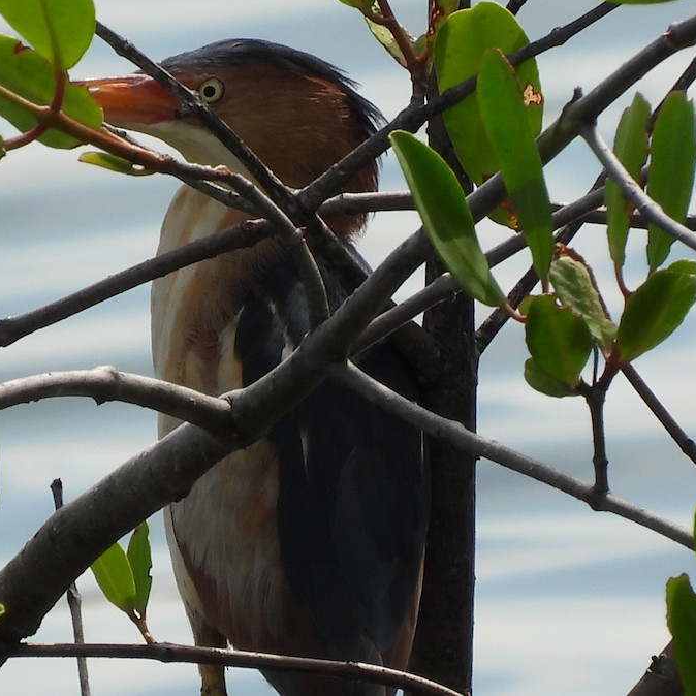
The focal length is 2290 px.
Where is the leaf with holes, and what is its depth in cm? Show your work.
Position in the image: (464, 65)
Endpoints: (478, 3), (496, 219)
Size in pixels = √((496 - 478)² + (219 - 3)²) = 217 px
True size ≈ 4.7 cm
Depth = focal length × true size / size in pixels = 2290 × 4.7 / 217 = 49.6 cm
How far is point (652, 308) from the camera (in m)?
0.45
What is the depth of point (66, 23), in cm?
43.8
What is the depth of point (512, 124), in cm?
43.2
